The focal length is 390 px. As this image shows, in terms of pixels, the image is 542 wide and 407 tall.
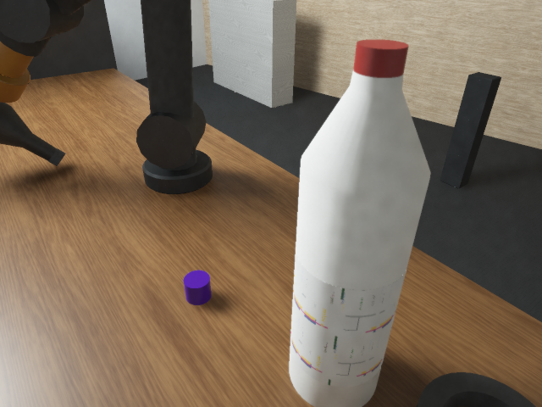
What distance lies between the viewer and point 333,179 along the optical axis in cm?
24.5

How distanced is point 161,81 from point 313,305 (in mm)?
446

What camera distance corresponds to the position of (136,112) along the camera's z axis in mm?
1031

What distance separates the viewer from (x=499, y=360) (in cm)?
41.1

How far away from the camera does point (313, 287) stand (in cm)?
29.6

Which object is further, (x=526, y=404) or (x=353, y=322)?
(x=526, y=404)

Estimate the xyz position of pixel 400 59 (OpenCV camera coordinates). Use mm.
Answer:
(74, -82, 226)

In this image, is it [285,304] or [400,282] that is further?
[285,304]

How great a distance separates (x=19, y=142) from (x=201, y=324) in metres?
0.519

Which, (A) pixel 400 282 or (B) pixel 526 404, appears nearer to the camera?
(A) pixel 400 282

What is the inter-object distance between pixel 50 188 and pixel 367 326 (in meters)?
0.621

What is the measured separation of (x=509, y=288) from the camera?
1.468m

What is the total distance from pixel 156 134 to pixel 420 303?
460 mm

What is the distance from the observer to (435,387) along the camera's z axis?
1.176ft

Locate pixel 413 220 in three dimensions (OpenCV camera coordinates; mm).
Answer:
(94, 11, 261)

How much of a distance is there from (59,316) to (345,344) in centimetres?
33.5

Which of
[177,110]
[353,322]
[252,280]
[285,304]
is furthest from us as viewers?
[177,110]

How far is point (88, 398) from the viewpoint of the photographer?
1.218 feet

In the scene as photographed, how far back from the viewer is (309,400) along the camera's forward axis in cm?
36.7

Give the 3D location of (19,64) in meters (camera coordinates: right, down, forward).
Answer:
(-0.396, -0.219, 0.621)

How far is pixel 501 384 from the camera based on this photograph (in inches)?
14.25

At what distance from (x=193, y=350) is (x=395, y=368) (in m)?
0.210

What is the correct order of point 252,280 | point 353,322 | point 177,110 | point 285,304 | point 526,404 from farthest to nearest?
point 177,110 > point 252,280 > point 285,304 > point 526,404 > point 353,322
